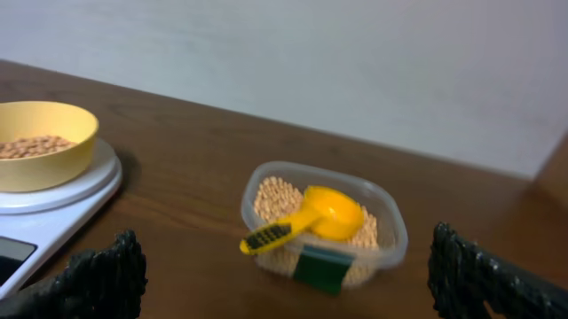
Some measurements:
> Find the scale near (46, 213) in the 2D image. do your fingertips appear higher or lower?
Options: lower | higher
lower
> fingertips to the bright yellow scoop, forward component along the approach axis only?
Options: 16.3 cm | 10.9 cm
16.3 cm
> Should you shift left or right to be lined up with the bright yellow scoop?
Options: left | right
right
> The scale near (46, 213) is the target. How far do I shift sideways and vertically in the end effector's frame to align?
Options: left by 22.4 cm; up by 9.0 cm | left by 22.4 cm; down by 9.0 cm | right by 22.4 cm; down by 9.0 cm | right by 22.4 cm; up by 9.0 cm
left by 22.4 cm; down by 9.0 cm
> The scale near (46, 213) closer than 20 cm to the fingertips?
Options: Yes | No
No
